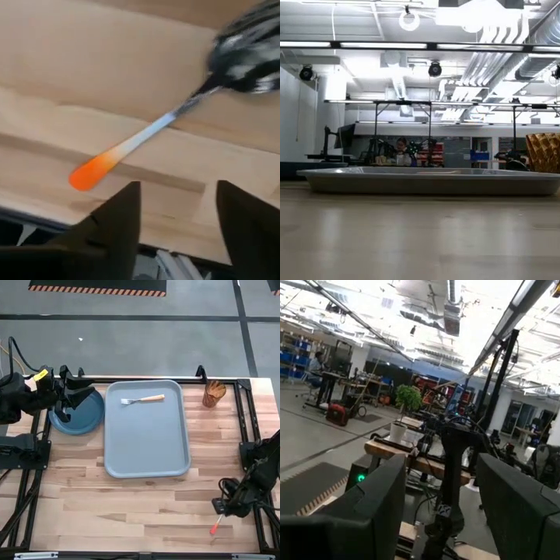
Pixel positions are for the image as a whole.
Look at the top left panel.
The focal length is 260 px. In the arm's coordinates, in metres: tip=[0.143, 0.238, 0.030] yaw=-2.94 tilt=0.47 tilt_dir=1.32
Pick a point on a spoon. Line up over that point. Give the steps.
Spoon: pixel (234, 68)
Where the gripper would land: (194, 122)
Offset right in the picture ≈ 0.014 m
Offset up in the picture ≈ 0.033 m
Picture right, in the arm's axes = (cos(yaw), sin(yaw)) = (cos(-2.94), sin(-2.94)) = (-0.980, -0.200)
Picture up, in the arm's axes = (-sin(yaw), cos(yaw)) = (0.200, -0.980)
Move = offset right * picture right + offset up * picture up = 0.014 * (-0.980, -0.200) + 0.033 * (0.200, -0.980) = (-0.007, -0.035) m
New position = tip + move = (0.143, 0.238) + (-0.007, -0.035) = (0.136, 0.203) m
Distance to move = sqrt((-0.007)^2 + (-0.035)^2) = 0.036 m
Lined up already (within 0.02 m)? 0.036 >= 0.02, so no
